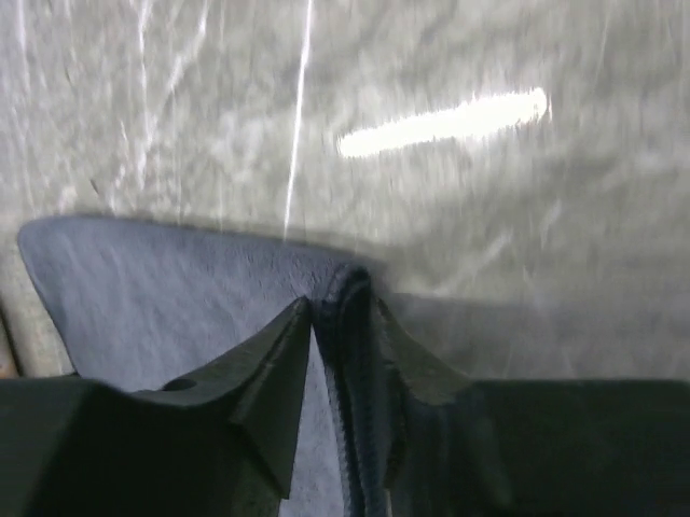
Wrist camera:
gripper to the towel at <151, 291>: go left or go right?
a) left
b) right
a) left
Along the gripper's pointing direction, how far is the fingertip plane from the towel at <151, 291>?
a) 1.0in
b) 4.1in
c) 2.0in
c) 2.0in
